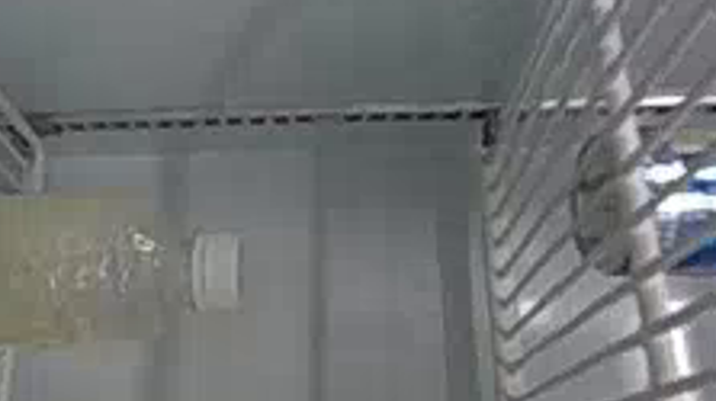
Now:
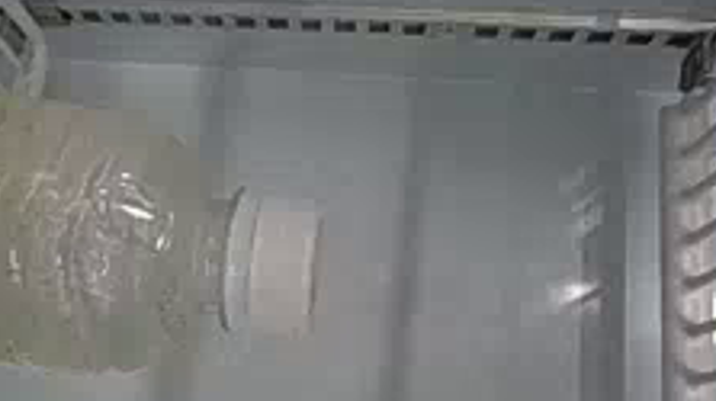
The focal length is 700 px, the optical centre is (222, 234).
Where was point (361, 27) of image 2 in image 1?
[268, 120]
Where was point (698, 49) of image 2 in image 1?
[489, 120]
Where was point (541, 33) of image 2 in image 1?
[388, 116]
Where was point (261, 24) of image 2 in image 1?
[200, 123]
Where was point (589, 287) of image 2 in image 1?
[444, 284]
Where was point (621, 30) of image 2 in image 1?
[439, 111]
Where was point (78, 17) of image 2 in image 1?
[67, 128]
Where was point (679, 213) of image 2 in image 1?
[491, 229]
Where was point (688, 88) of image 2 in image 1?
[487, 146]
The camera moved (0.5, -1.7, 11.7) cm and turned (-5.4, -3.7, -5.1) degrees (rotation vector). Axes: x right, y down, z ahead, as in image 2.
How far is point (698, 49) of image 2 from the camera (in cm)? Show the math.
Same point in image 1: (489, 120)
Lens distortion: small
Without the rotation = (489, 120) rotated by (5.4, 3.7, 5.1) degrees = (560, 75)
Parallax in x = 560 − 698 = -138 px
Pixels from centre = 560 − 222 = 338 px
Depth = (focal length × move right − pixels from centre × move ahead) ÷ parallax = (700 × 0.5 − 338 × 11.7) ÷ (-138) = (350 − 3954.6) ÷ (-138) = -3604.6 ÷ (-138) = 26.1 cm
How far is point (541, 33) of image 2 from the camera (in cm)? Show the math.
Same point in image 1: (388, 116)
Lens distortion: small
Without the rotation = (388, 116) rotated by (5.4, 3.7, 5.1) degrees = (454, 62)
Parallax in x = 454 − 541 = -87 px
Pixels from centre = 454 − 222 = 232 px
Depth = (focal length × move right − pixels from centre × move ahead) ÷ parallax = (700 × 0.5 − 232 × 11.7) ÷ (-87) = (350 − 2714.4) ÷ (-87) = -2364.4 ÷ (-87) = 27.2 cm
